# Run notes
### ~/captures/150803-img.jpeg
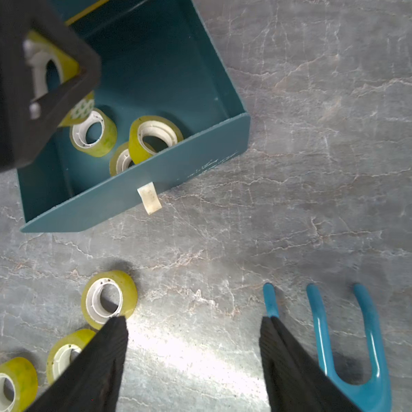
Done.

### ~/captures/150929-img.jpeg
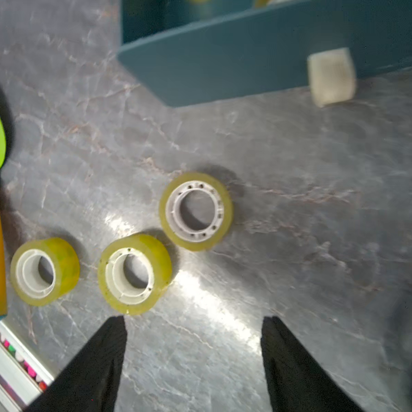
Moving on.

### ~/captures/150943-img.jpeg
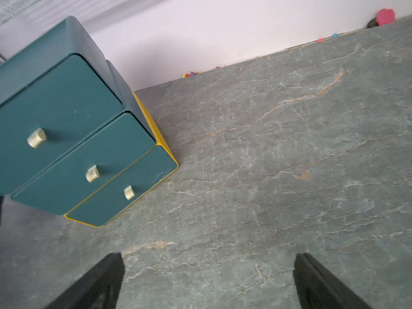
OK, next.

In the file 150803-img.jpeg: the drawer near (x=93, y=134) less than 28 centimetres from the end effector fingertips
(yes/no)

Yes

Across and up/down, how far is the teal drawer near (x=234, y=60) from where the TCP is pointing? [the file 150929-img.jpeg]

Right: 2.0 centimetres / up: 9.4 centimetres

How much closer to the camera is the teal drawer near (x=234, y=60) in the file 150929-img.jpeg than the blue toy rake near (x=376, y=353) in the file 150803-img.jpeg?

4.1 centimetres

